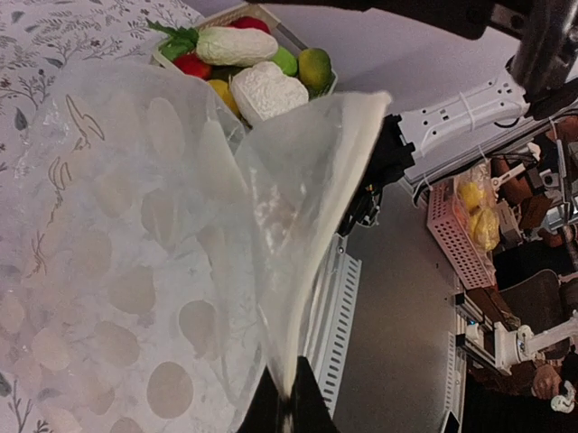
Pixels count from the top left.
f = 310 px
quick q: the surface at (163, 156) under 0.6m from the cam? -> Yes.
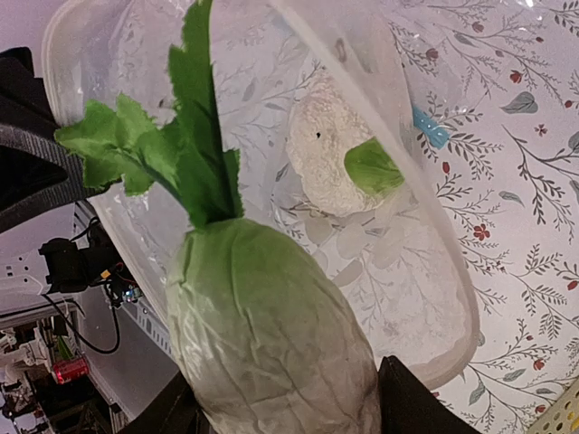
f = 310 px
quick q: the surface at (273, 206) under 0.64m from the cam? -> Yes.
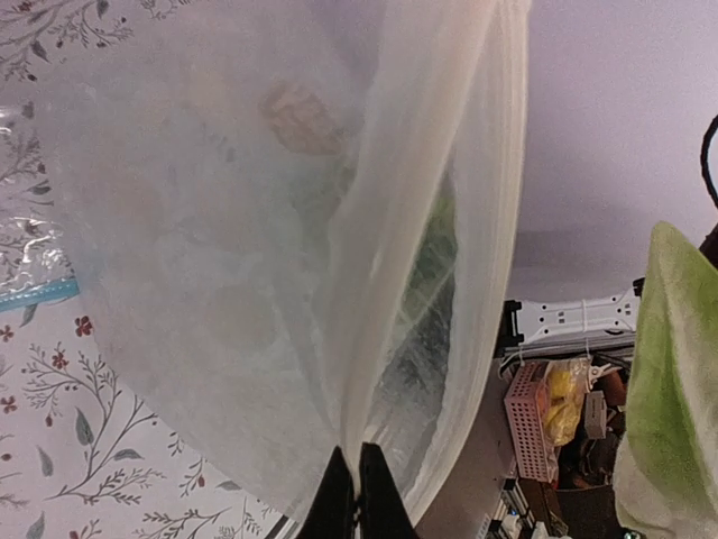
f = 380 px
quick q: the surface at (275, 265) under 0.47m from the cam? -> Yes.
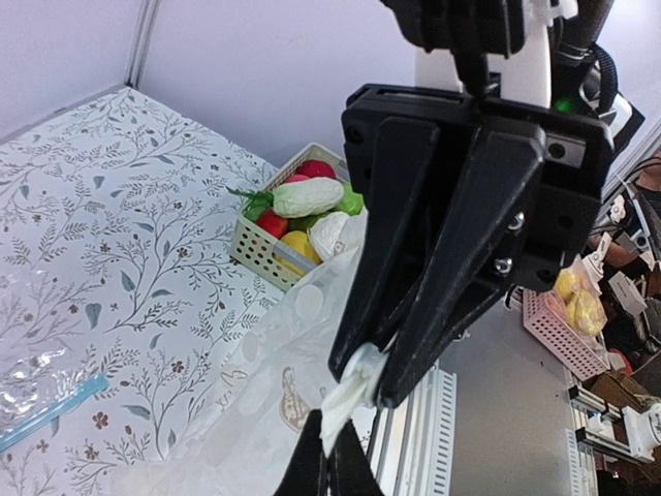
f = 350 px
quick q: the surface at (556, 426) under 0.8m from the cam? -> Yes.
